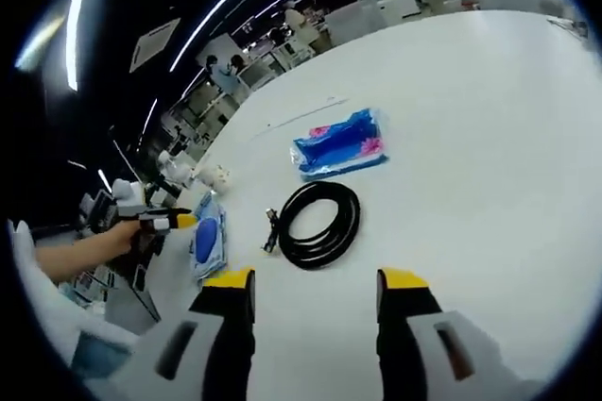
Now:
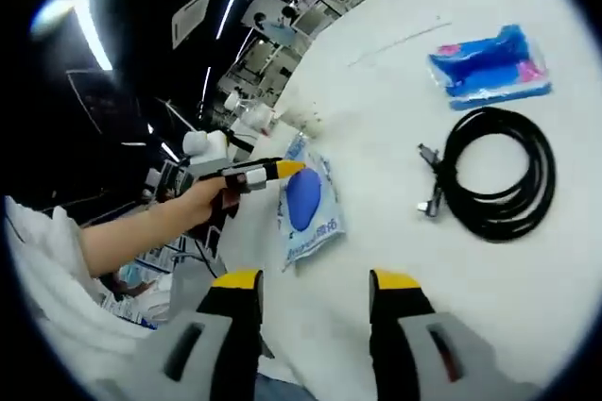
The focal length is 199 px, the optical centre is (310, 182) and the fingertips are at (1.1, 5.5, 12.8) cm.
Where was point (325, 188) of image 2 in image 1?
[218, 233]
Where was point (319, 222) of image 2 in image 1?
[212, 256]
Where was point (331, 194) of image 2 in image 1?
[220, 238]
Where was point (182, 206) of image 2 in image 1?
[111, 238]
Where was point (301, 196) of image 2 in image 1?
[204, 238]
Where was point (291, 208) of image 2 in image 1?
[197, 247]
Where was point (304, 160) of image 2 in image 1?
[208, 212]
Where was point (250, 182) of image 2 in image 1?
[157, 228]
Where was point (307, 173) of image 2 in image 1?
[209, 221]
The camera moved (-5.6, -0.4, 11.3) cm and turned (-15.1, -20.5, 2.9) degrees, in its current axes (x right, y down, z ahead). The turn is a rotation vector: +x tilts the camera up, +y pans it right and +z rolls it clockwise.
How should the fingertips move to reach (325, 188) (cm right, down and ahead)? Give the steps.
In image 1: (218, 233)
Lens distortion: too large to triangulate
Depth ≈ 26.2 cm
Right of the camera = (x − centre x) × depth / focal length = (325 − 310) × 26.2 / 199 = 2.0 cm
Down from the camera = (y − centre y) × depth / focal length = (188 − 182) × 26.2 / 199 = 0.8 cm
Offset = (right, down, depth) − fingertips = (2.0, 0.8, 26.2) − (1.1, 5.5, 12.8) = (0.9, -4.7, 13.4) cm
Would closing now pinch that exact spot? no
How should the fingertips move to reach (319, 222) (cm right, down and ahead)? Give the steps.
In image 1: (212, 256)
Lens distortion: too large to triangulate
Depth ≈ 24.6 cm
Right of the camera = (x − centre x) × depth / focal length = (319 − 310) × 24.6 / 199 = 1.1 cm
Down from the camera = (y − centre y) × depth / focal length = (222 − 182) × 24.6 / 199 = 4.9 cm
Offset = (right, down, depth) − fingertips = (1.1, 4.9, 24.6) − (1.1, 5.5, 12.8) = (0.0, -0.6, 11.8) cm
Would closing now pinch that exact spot? no
